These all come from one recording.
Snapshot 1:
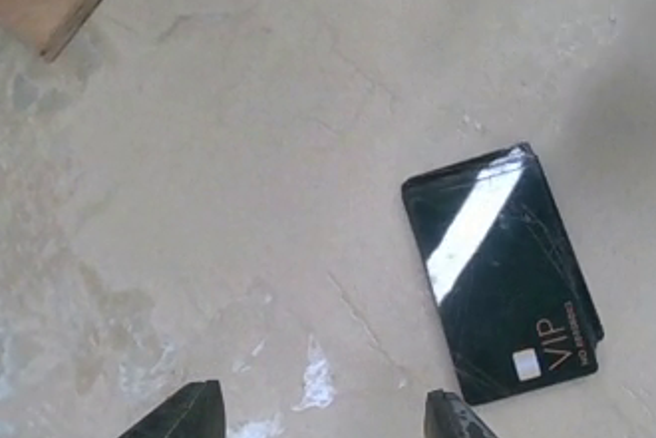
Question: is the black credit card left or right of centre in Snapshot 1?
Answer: right

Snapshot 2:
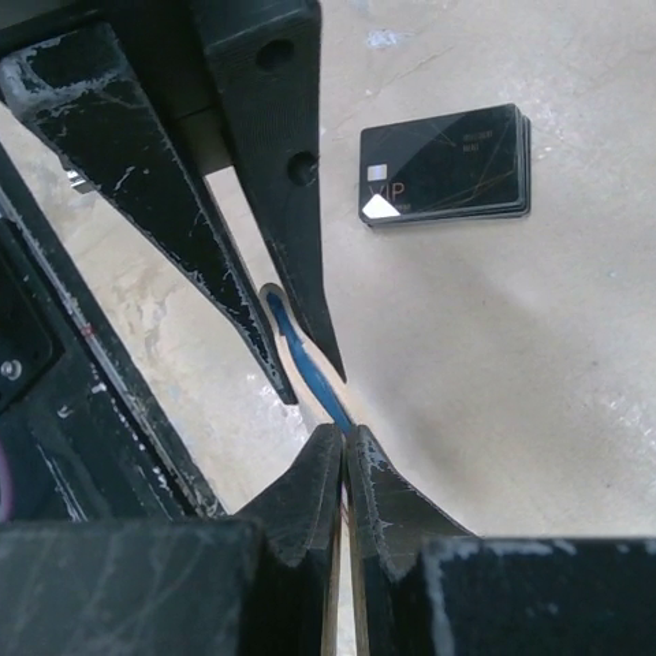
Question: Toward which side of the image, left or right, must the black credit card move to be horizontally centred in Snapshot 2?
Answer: left

